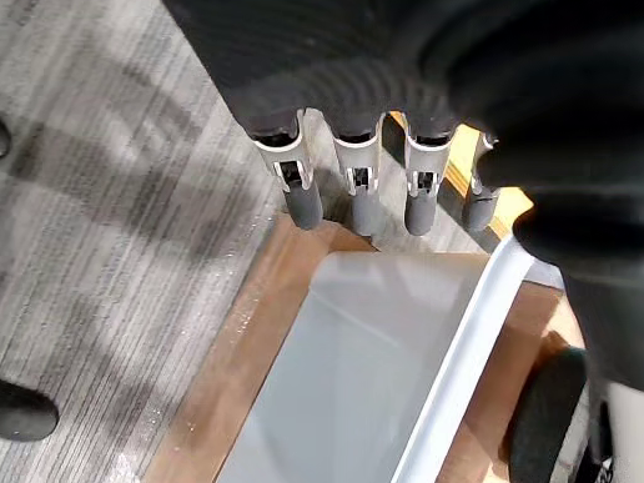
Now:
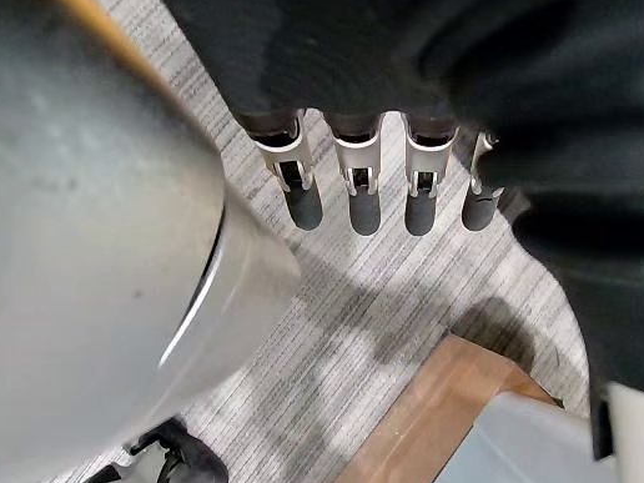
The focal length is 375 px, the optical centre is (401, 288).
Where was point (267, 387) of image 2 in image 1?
[66, 306]
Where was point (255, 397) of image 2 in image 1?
[53, 320]
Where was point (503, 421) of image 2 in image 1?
[331, 277]
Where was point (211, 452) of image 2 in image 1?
[21, 389]
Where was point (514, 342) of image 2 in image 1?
hidden
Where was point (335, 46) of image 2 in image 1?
on the gripper
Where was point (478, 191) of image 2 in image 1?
on the gripper
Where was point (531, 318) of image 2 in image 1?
hidden
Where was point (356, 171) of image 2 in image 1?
on the gripper
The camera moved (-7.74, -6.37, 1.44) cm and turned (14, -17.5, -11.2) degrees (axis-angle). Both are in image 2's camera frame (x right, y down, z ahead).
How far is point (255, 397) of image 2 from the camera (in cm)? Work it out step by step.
In image 1: (53, 320)
Lens distortion: small
With the camera's turn undone = (53, 320) rotated by (-14, 17.5, 11.2) degrees = (209, 352)
Disparity in x = 209 - 255 = -46 px
Pixels from centre = 209 - 401 = -192 px
Depth = (focal length · move right - pixels from centre · move ahead) / disparity = (375 · (-7.74) - (-192) · 1.44) / (-46) = (-2902.5 - (-276.48)) / (-46) = -2626.02 / (-46) = 57.1 cm
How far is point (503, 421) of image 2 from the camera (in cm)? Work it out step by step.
In image 1: (331, 277)
Lens distortion: small
With the camera's turn undone = (331, 277) rotated by (-14, 17.5, 11.2) degrees = (441, 367)
Disparity in x = 441 - 503 = -62 px
Pixels from centre = 441 - 401 = 40 px
Depth = (focal length · move right - pixels from centre · move ahead) / disparity = (375 · (-7.74) - 40 · 1.44) / (-62) = (-2902.5 - 57.6) / (-62) = -2960.1 / (-62) = 47.7 cm
